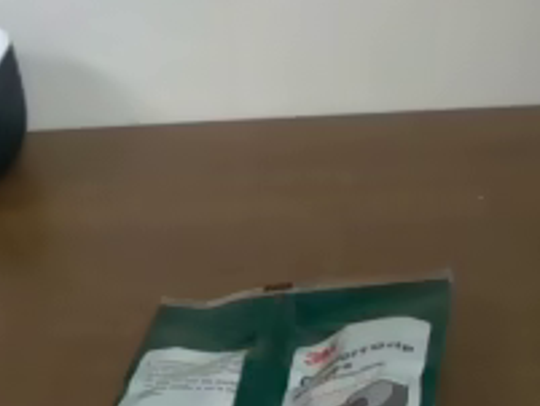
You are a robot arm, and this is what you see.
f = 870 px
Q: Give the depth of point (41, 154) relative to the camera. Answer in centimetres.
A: 60.0 cm
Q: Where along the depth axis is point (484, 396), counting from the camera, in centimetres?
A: 35.8 cm
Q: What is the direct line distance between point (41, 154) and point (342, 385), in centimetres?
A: 35.6 cm
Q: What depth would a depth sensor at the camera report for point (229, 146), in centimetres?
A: 58.9 cm
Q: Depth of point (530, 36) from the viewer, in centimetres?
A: 58.9 cm
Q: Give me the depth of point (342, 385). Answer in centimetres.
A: 31.4 cm
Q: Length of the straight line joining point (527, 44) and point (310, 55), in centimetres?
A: 14.3 cm
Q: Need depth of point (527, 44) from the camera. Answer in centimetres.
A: 59.2 cm
